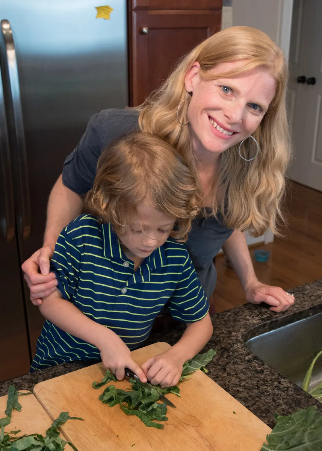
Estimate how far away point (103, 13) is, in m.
2.066
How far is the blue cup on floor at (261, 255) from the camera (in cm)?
378.9
